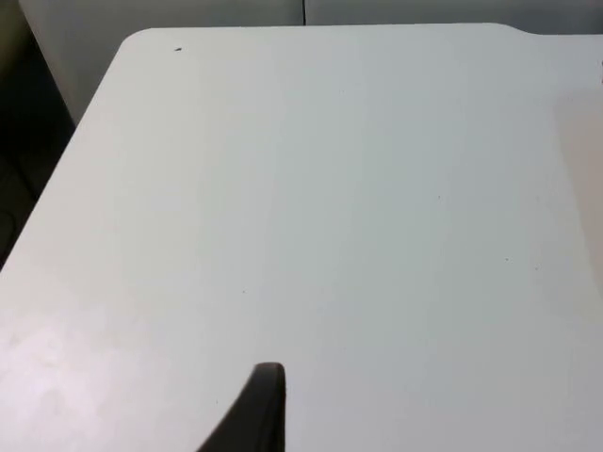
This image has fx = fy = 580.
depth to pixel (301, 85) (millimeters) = 659
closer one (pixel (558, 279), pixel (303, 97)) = pixel (558, 279)
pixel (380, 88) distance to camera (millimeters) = 646
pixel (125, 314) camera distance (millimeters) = 453
